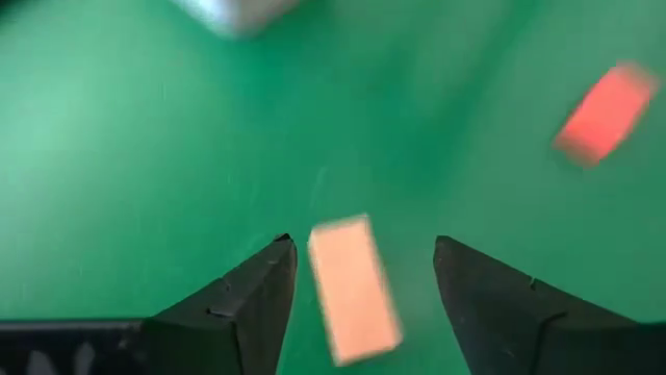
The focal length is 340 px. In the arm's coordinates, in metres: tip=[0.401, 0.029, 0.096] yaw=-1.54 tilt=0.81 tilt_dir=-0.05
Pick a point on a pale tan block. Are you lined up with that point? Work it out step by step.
Pale tan block: pixel (354, 289)
Going straight down, the gripper lands at: (346, 284)
Offset right in the picture ≈ 0.004 m
Offset up in the picture ≈ -0.002 m
Picture right, in the arm's axes = (cos(yaw), sin(yaw)) = (cos(-1.54), sin(-1.54)) = (0.031, -1.000)
Picture up, in the arm's axes = (-sin(yaw), cos(yaw)) = (1.000, 0.031)
Move = offset right × picture right + offset up × picture up = 0.004 × (0.031, -1.000) + (-0.002) × (1.000, 0.031) = (-0.002, -0.004) m
Goal = tip + move = (0.401, 0.029) + (-0.002, -0.004) = (0.399, 0.025) m
Distance to move = √((-0.002)² + (-0.004)²) = 0.004 m
Lined up (within 0.02 m)? 0.004 < 0.02, so yes
